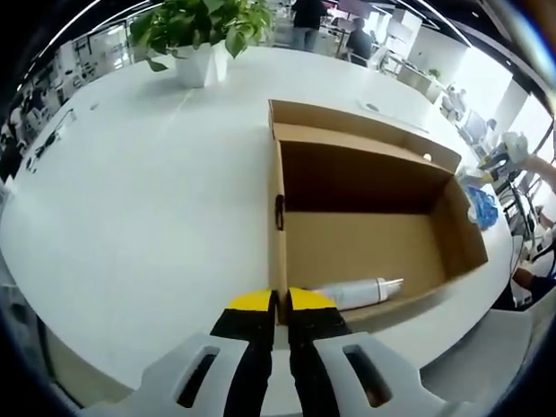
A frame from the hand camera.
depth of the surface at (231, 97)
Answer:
Approximately 366 millimeters.
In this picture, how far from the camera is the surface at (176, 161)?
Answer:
I'd say 254 millimeters.
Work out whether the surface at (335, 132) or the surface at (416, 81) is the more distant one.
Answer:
The surface at (416, 81) sits farther back.
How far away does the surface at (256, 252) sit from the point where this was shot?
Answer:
Maybe 203 millimeters.
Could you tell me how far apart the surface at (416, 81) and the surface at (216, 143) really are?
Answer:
Just about 4359 millimeters.
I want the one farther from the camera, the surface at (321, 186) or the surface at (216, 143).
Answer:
The more distant is the surface at (216, 143).
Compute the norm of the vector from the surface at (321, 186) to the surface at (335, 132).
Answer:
Just about 152 millimeters.
